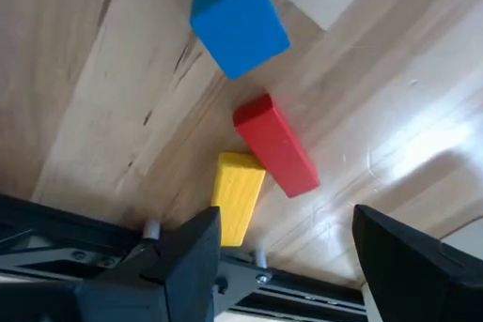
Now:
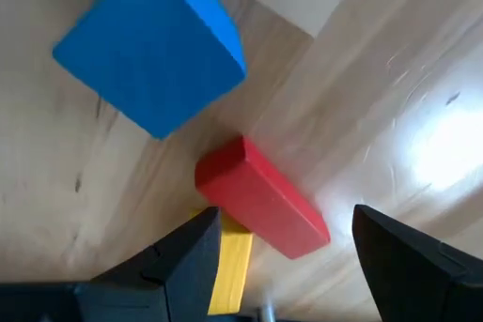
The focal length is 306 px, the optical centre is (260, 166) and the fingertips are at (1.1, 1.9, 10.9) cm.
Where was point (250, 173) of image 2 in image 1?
[273, 119]
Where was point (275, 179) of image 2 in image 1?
[288, 128]
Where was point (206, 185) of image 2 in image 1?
[241, 125]
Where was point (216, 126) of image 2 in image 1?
[253, 85]
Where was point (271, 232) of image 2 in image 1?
[278, 171]
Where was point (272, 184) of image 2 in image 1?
[287, 130]
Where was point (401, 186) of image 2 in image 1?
[373, 150]
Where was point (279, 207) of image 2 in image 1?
[288, 150]
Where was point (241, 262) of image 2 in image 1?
[254, 196]
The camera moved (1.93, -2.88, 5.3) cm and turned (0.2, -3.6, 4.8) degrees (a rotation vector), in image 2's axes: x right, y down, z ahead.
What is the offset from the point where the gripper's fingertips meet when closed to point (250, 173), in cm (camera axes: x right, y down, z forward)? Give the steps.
Same point in image 1: (273, 119)
Lens distortion: small
With the camera's turn undone = (273, 119) rotated by (-0.2, 3.6, -4.8) degrees = (288, 118)
Shift in y = 118 - 173 = -55 px
Pixels from centre = 118 - 166 = -48 px
Depth = (focal length · move down - pixels from centre · move ahead) / shift = (306 · (-2.88) - (-48) · 5.3) / (-55) = (-881.28 - (-254.4)) / (-55) = -626.88 / (-55) = 11.4 cm
Right of the camera = (x - centre x) · depth / focal length = (250 - 260) · 11.4 / 306 = -0.4 cm
Down from the camera = (y - centre y) · depth / focal length = (173 - 166) · 11.4 / 306 = 0.3 cm
From the fingertips = (right, down, depth) - fingertips = (-0.4, 0.3, 11.4) - (1.1, 1.9, 10.9) = (-1.5, -1.6, 0.5) cm
Would closing now pinch that exact spot? maybe
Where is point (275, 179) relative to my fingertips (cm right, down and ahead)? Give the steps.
Same point in image 1: (288, 128)
Lens distortion: small
With the camera's turn undone = (288, 128) rotated by (-0.2, 3.6, -4.8) degrees = (304, 126)
Shift in y = 126 - 179 = -53 px
Pixels from centre = 126 - 166 = -40 px
Depth = (focal length · move down - pixels from centre · move ahead) / shift = (306 · (-2.88) - (-40) · 5.3) / (-53) = (-881.28 - (-212)) / (-53) = -669.28 / (-53) = 12.6 cm
Right of the camera = (x - centre x) · depth / focal length = (275 - 260) · 12.6 / 306 = 0.6 cm
Down from the camera = (y - centre y) · depth / focal length = (179 - 166) · 12.6 / 306 = 0.5 cm
From the fingertips = (right, down, depth) - fingertips = (0.6, 0.5, 12.6) - (1.1, 1.9, 10.9) = (-0.5, -1.4, 1.7) cm
Would closing now pinch that exact spot? no
